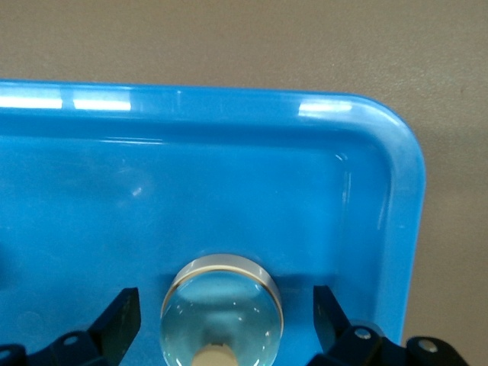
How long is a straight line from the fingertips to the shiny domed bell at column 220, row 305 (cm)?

3.2 cm

